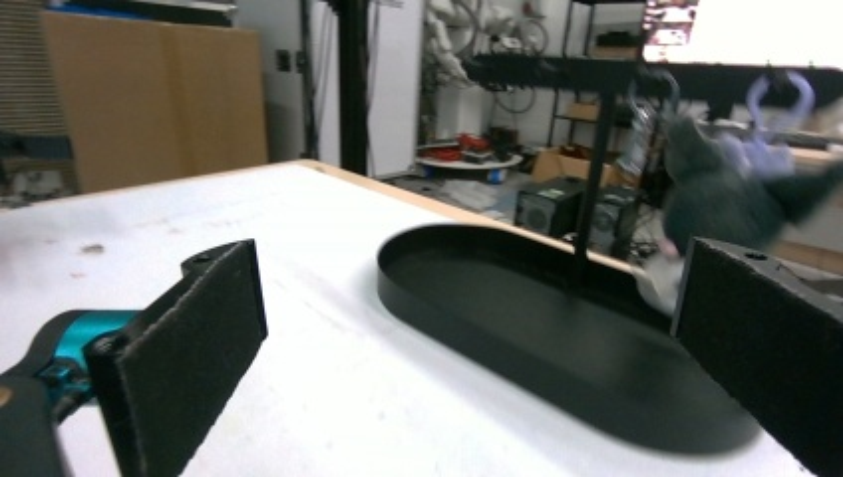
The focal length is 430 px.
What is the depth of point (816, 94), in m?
0.228
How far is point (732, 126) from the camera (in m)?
1.408
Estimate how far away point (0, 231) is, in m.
0.444
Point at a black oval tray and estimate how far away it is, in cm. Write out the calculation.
Location: (577, 342)
Edges: (402, 234), (756, 431)
Apparent size = √((756 − 402)² + (431 − 234)²) = 405 px
True size ≈ 29.4 cm
Distance from the camera = focal length × true size / apparent size = 430 × 29.4 / 405 = 31.2 cm
